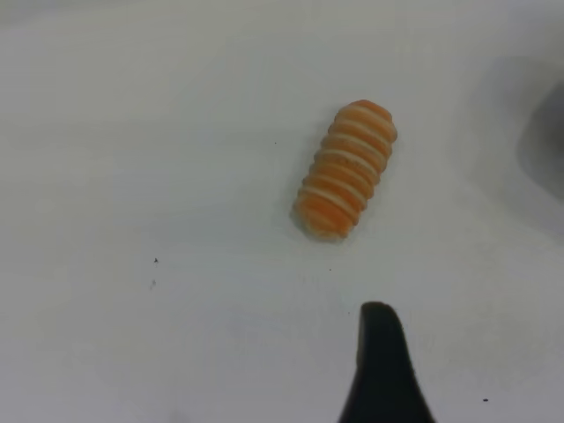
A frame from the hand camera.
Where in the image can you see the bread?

x=345, y=169

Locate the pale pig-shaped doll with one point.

I can't spot any pale pig-shaped doll.

